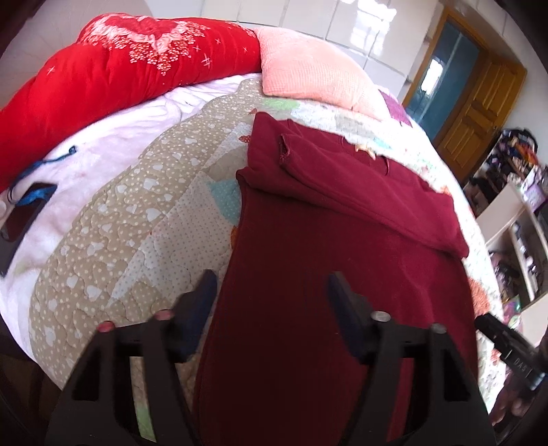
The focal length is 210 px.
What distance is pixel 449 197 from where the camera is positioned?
0.305 meters

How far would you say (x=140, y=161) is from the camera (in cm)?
22.3

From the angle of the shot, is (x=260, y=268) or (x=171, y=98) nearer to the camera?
(x=260, y=268)

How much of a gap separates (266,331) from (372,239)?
0.155 m

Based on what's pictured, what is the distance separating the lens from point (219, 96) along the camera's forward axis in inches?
15.01

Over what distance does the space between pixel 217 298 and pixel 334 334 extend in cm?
9.8

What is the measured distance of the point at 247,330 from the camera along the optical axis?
138 mm

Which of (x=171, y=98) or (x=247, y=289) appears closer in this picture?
(x=247, y=289)

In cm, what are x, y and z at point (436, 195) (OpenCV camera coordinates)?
(30.7, -5.5, 30.1)

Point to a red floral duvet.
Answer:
(113,75)

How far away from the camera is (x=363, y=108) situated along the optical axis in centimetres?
50.8

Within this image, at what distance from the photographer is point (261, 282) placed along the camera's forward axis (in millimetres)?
165

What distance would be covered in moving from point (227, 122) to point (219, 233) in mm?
229

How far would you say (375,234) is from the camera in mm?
227

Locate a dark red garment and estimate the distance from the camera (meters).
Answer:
(336, 261), 0.194 meters

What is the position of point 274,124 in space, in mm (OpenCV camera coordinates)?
(5, -145, 281)

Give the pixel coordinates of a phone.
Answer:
[21, 220]

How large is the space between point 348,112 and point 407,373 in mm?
593

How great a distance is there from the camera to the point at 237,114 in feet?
1.155

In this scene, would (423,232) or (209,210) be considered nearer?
(209,210)
